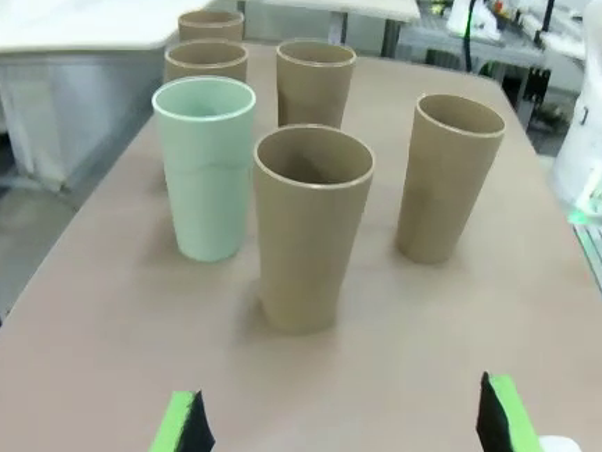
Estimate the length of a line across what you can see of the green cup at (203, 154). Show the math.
Physical size ≈ 17.7 cm
Edge pixels: (203, 77), (203, 260)
Size in pixels = 260 − 77 = 183 px
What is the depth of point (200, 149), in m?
0.401
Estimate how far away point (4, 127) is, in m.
2.305
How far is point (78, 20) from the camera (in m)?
1.175
